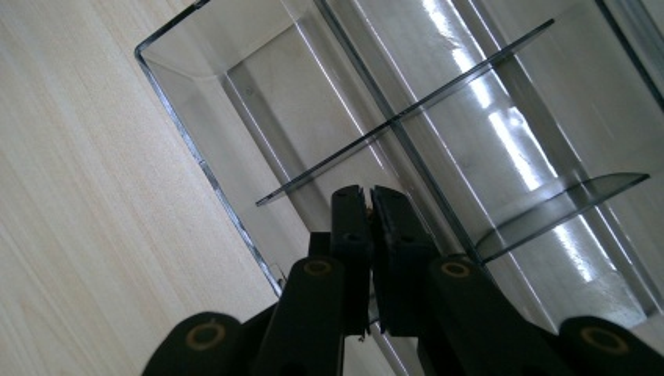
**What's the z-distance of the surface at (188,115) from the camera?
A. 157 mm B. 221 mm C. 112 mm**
A

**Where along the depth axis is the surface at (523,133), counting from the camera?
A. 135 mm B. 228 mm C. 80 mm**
A

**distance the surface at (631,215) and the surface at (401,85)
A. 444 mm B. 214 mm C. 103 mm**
C

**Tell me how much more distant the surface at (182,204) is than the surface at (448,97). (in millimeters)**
23 mm

